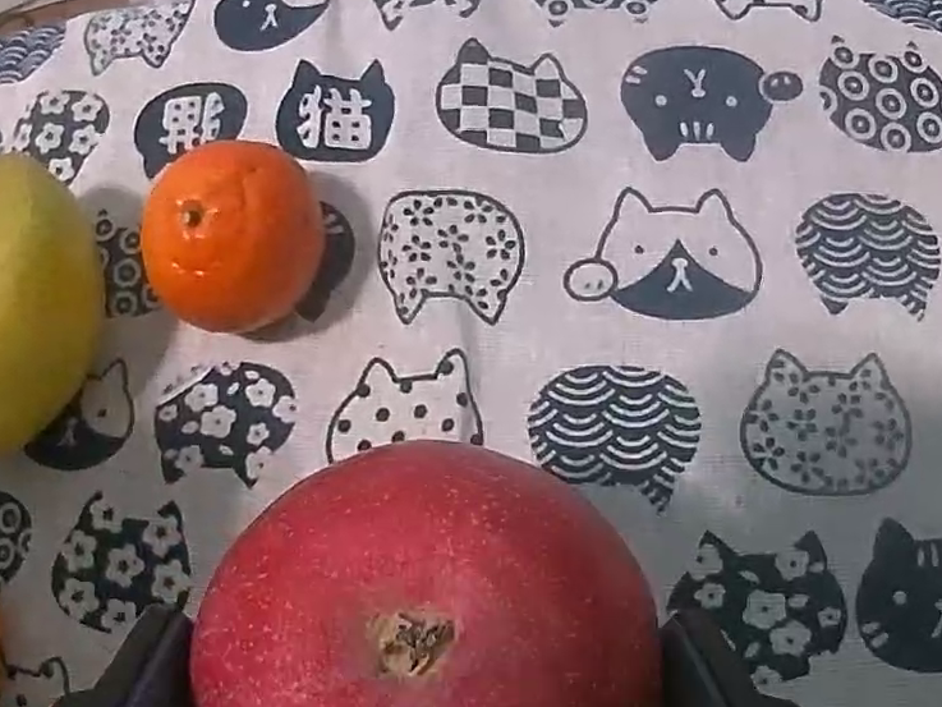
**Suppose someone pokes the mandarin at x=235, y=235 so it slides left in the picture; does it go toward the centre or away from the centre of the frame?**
Away from the centre

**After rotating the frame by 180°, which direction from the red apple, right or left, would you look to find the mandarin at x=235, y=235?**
Right

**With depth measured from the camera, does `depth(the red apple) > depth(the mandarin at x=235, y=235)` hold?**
No

